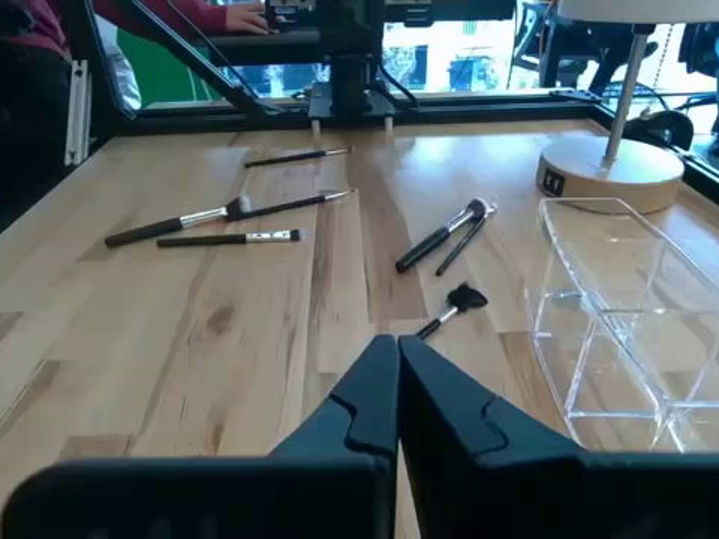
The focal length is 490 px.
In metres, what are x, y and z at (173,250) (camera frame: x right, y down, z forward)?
(-0.171, -0.017, 0.442)

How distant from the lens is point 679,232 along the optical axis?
448 millimetres

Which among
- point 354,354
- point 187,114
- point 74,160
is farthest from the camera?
point 187,114

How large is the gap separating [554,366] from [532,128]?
0.494 m

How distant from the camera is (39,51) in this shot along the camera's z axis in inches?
29.63

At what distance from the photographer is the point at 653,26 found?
41.7 centimetres

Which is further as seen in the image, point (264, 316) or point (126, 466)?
point (264, 316)

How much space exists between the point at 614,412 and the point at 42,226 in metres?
0.531

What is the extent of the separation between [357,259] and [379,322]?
8.7 cm

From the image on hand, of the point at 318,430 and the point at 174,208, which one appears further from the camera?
the point at 174,208

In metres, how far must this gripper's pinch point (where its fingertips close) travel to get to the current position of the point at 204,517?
0.077

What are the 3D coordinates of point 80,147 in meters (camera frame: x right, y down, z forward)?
(-0.376, -0.164, 0.643)

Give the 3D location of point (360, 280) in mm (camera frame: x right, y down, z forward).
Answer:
(1, 9, 396)

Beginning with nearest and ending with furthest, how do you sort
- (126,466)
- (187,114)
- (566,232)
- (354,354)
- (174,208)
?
(126,466), (354,354), (566,232), (174,208), (187,114)

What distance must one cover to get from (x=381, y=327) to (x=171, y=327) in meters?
0.153

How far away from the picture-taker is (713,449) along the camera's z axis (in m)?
0.259

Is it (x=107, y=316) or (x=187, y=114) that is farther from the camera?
(x=187, y=114)

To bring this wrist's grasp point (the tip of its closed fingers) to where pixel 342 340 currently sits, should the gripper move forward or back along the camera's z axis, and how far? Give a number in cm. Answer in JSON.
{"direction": "forward", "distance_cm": 22.8}

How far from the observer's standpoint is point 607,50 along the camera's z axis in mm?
3028

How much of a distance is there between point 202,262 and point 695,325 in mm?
387

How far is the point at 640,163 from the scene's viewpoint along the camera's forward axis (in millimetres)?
499

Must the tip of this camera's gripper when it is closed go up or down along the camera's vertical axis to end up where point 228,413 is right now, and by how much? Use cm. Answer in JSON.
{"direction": "down", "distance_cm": 6.7}

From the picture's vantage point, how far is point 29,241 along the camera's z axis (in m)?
0.462

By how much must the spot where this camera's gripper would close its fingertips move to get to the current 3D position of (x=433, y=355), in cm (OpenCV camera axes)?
(0.5, -0.2, -1.6)

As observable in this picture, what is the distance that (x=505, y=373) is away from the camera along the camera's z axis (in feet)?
1.010

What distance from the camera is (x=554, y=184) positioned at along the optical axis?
0.503m

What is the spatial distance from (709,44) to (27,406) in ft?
13.197
